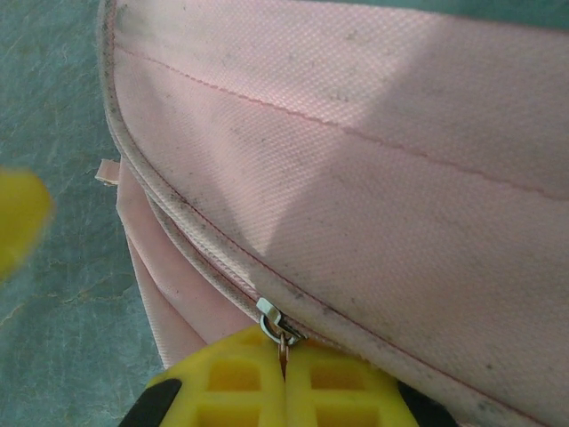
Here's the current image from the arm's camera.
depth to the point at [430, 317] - 6.6 centimetres
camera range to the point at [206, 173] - 9.3 centimetres
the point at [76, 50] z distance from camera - 32.9 centimetres
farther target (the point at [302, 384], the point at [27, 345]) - the point at [27, 345]
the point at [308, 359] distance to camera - 7.1 centimetres
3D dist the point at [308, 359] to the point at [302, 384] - 0.9 centimetres
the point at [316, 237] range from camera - 7.6 centimetres
